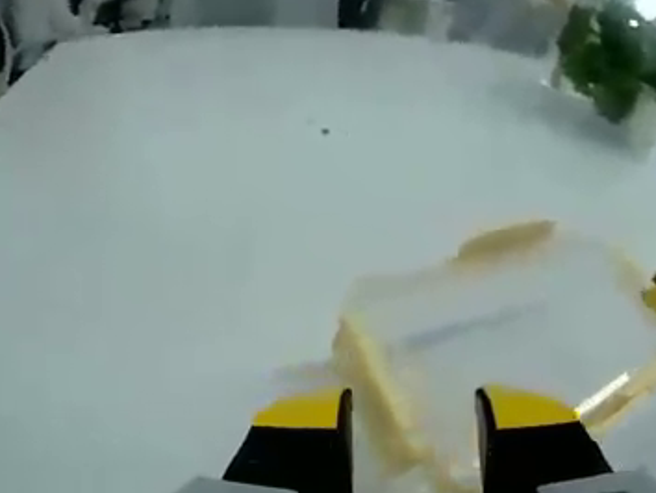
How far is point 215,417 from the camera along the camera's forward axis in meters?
0.182

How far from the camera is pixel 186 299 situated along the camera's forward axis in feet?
0.772

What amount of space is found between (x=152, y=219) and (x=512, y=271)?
283 millimetres

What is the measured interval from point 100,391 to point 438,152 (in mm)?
394

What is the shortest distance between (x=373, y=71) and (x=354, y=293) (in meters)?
0.511

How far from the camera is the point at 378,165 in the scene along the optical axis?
1.248 ft

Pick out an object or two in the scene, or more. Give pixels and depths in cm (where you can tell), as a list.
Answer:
- white table (143,241): 26.7 cm
- clear plastic container (499,325)

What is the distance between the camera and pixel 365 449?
17.7 cm

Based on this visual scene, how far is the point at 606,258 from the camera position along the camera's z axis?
0.987ft

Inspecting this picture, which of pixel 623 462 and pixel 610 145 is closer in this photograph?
pixel 623 462

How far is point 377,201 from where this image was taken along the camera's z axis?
0.335m

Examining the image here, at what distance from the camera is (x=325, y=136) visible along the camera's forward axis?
414mm

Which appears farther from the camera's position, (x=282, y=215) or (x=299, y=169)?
(x=299, y=169)

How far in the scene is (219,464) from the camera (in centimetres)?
16.3

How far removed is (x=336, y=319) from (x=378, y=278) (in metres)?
0.047

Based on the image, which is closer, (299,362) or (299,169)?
(299,362)

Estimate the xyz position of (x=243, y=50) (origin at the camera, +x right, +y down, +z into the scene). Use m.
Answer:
(-0.172, -0.352, 0.656)

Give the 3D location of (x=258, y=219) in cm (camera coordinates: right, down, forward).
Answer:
(-5.4, -2.0, 30.0)
